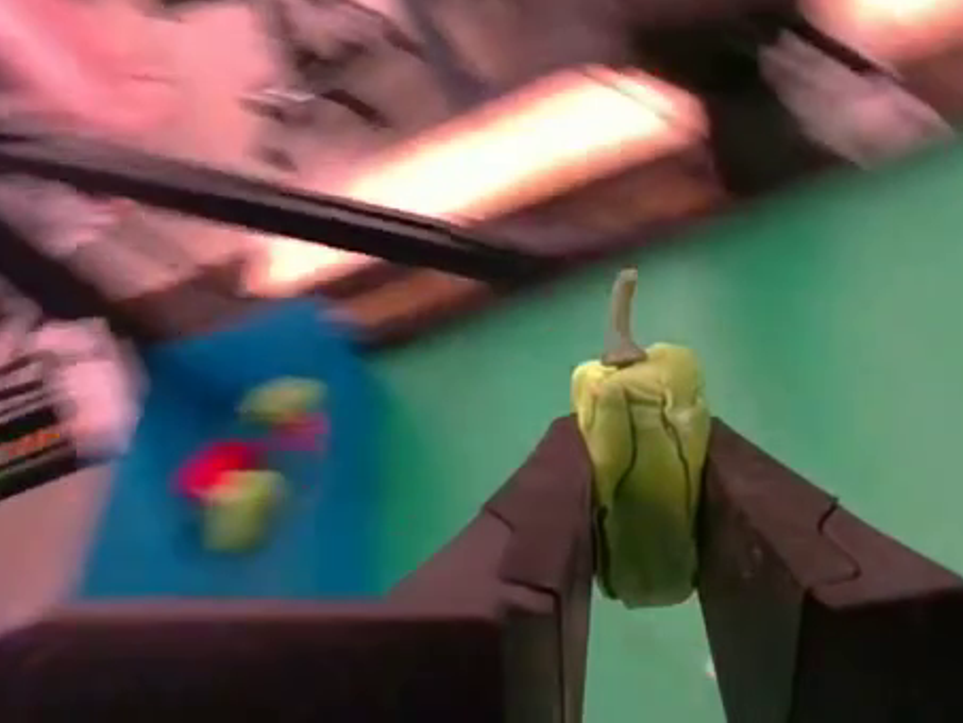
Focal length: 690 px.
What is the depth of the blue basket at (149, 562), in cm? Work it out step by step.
True size ≈ 13.2 cm
Edge pixels: (130, 449), (375, 449)
Size in the image = 375 − 130 = 245 px
Distance = focal length × true size / size in the image = 690 × 13.2 / 245 = 37.2 cm
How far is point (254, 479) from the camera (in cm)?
37.2
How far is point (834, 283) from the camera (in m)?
0.328
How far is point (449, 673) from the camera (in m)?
0.035
